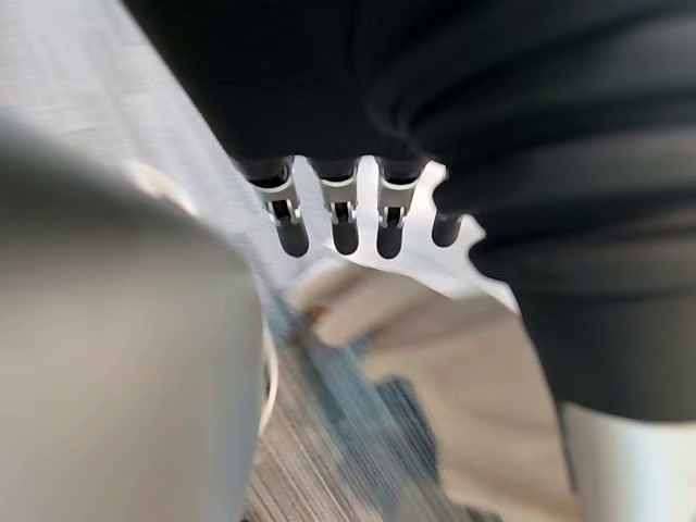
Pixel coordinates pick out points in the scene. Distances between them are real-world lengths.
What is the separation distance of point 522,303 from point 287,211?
0.368 ft

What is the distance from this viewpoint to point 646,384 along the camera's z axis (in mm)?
64

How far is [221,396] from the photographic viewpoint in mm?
196

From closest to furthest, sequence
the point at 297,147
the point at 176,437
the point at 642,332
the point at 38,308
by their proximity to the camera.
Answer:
1. the point at 642,332
2. the point at 297,147
3. the point at 38,308
4. the point at 176,437

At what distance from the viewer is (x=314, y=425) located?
57.5 cm

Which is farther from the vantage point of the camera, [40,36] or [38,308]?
[40,36]

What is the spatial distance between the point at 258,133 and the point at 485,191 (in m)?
0.059

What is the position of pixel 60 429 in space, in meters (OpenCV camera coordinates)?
(-0.100, 0.053, 0.110)

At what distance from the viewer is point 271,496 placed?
21.24 inches

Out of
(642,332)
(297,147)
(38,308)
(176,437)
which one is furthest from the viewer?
(176,437)

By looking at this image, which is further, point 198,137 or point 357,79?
point 198,137

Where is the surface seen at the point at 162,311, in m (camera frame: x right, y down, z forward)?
(-0.092, 0.019, 0.156)

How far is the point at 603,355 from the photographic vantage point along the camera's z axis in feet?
0.218

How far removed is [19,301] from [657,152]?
0.566ft

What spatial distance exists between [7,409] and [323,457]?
54.9 cm

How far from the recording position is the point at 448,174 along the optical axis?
7.2 centimetres

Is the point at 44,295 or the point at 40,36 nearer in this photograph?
the point at 44,295

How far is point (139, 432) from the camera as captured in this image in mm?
137

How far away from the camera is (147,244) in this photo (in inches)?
6.50

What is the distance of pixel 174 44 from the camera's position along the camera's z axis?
6.4 centimetres

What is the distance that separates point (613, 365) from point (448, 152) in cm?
5.4

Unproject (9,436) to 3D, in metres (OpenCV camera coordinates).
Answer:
(-0.105, 0.050, 0.097)
